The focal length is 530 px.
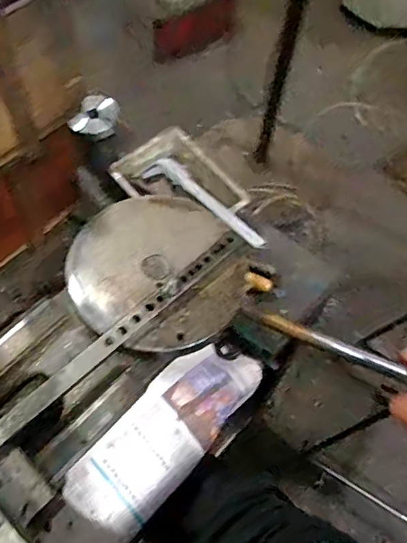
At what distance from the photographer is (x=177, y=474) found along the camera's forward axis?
592 millimetres

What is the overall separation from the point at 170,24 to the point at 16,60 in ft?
5.907

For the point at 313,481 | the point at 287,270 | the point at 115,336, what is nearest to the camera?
the point at 115,336

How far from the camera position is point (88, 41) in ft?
7.632

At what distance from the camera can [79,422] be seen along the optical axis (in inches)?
19.39

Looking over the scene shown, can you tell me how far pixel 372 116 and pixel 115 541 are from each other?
174.0 centimetres

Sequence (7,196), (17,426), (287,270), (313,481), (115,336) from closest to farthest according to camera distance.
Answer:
(17,426) → (115,336) → (7,196) → (313,481) → (287,270)

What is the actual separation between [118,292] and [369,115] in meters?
1.630

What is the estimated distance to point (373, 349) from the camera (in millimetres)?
1260

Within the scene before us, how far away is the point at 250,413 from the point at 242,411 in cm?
2.1

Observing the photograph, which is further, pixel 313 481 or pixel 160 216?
pixel 313 481

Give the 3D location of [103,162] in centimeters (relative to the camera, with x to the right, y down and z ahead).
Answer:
(-15.5, -16.5, 81.2)

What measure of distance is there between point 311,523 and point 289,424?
75.9cm

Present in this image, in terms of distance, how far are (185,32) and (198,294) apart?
6.134 feet

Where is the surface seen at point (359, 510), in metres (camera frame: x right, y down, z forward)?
(0.374, 0.579, 1.301)

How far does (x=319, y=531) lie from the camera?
1.951 feet

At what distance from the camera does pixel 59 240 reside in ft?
2.449

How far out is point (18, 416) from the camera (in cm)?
46.6

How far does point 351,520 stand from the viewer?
1.272 m

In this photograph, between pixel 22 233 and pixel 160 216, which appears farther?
pixel 22 233

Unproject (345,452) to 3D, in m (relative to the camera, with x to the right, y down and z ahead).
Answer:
(0.349, 0.452, 1.345)

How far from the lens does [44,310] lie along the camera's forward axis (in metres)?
0.557

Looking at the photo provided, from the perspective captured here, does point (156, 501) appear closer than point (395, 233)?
Yes
